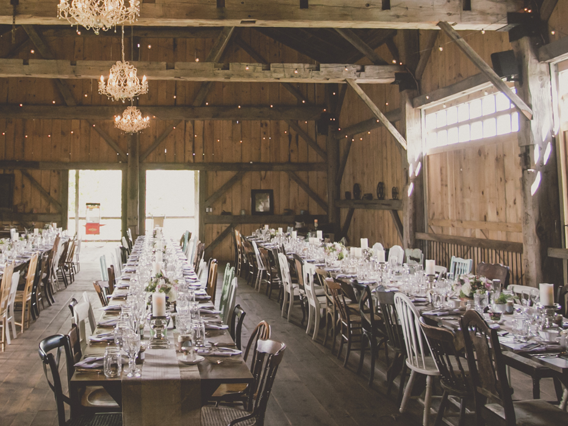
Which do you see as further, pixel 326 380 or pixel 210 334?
pixel 326 380

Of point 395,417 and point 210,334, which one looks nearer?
point 210,334

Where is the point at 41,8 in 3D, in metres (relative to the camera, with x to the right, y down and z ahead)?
(-3.09, -2.62, 6.79)

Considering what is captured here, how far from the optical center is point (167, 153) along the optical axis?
15.0 m

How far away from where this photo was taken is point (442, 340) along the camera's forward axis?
4.35m

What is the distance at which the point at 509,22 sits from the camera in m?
7.91

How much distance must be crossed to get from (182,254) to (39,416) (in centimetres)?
451

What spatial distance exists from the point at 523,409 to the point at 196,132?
12175 millimetres

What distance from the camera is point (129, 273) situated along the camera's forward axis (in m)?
7.07

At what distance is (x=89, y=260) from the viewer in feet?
50.2

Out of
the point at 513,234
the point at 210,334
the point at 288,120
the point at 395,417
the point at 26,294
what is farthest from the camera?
the point at 288,120

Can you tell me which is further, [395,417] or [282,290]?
[282,290]

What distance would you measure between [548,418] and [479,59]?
5.18 m

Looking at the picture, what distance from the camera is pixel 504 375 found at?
371 centimetres

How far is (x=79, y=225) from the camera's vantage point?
55.2 feet

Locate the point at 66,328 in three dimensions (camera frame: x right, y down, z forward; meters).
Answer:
(-2.82, 1.49, 7.31)

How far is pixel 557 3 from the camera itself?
7688 mm

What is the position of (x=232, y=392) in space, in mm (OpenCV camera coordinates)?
(-370, 1168, 3980)

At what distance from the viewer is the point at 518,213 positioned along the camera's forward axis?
8765 mm

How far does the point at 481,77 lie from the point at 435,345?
18.3 ft

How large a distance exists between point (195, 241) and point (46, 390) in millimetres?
7031

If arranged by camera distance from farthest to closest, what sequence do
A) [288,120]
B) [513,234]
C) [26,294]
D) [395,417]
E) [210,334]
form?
[288,120] > [513,234] > [26,294] > [395,417] > [210,334]

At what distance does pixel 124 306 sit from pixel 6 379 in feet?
6.31
